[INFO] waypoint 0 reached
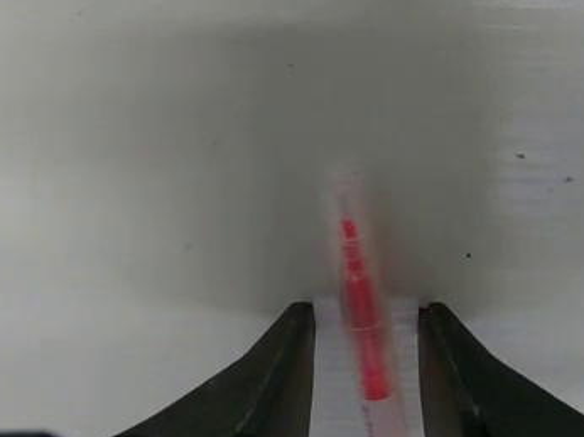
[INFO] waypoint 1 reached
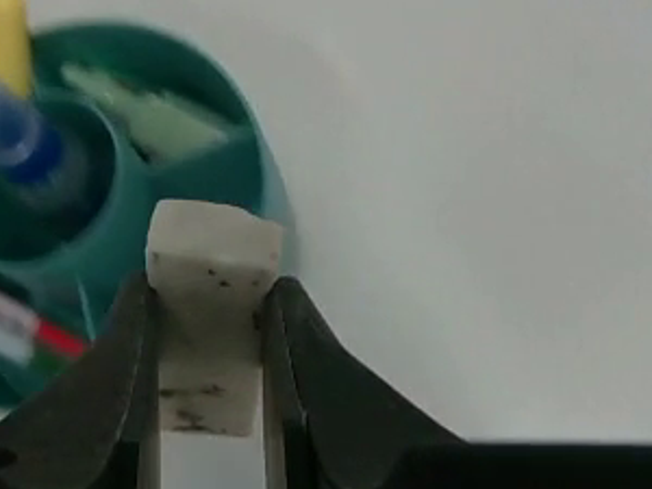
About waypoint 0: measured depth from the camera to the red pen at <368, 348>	15 centimetres
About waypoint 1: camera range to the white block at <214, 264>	13 centimetres
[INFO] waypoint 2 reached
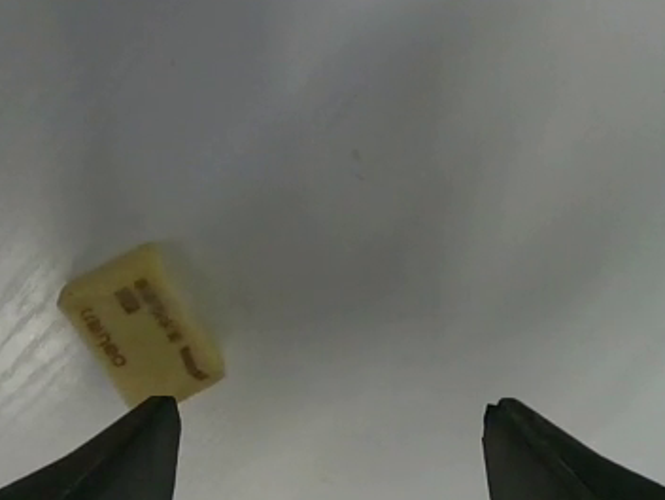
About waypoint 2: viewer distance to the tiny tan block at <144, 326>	15 centimetres
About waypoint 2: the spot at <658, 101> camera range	17 centimetres
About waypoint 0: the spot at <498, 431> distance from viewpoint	7 centimetres
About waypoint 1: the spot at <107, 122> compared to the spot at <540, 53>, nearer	the spot at <107, 122>
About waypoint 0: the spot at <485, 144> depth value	12 centimetres
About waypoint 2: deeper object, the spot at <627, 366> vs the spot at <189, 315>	the spot at <627, 366>
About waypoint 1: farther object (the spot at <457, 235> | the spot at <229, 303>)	the spot at <457, 235>
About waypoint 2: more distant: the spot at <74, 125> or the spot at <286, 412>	the spot at <286, 412>
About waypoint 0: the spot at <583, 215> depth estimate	13 centimetres
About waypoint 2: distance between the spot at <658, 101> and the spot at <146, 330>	13 centimetres
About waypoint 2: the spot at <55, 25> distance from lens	14 centimetres
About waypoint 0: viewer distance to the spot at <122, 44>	12 centimetres
